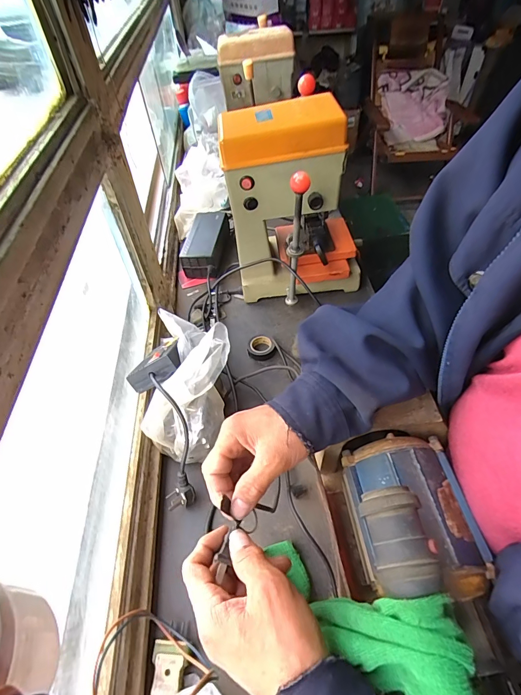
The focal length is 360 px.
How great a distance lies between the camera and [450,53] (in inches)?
54.52

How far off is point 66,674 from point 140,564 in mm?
129

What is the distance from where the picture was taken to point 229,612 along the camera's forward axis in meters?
0.248

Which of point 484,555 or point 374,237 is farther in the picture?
point 374,237

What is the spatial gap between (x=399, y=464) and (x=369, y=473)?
0.028 m

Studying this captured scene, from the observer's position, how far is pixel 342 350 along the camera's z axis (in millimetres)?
325

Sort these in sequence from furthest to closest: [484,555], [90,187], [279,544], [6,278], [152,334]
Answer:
[152,334], [279,544], [90,187], [484,555], [6,278]

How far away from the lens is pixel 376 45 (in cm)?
129.0

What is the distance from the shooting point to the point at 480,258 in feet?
0.905

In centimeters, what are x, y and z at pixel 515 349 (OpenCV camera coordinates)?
(16.6, 0.1, 23.3)

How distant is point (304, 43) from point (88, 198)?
133.3cm

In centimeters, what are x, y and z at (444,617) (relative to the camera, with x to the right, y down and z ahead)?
(10.2, 15.0, 19.9)

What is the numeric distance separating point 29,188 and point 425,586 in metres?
0.369

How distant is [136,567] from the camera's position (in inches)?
15.50

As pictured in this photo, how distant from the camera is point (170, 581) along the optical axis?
0.406 m

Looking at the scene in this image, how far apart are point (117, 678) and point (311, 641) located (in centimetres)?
21.5

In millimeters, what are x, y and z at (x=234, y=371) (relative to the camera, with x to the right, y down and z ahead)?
(-43, 40, 582)

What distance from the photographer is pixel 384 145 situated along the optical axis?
1.522 m

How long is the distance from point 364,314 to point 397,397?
8.3 centimetres

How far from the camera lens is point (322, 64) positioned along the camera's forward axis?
4.481 feet

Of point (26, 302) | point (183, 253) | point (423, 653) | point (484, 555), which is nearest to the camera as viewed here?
point (423, 653)

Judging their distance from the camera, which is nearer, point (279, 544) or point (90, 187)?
point (90, 187)
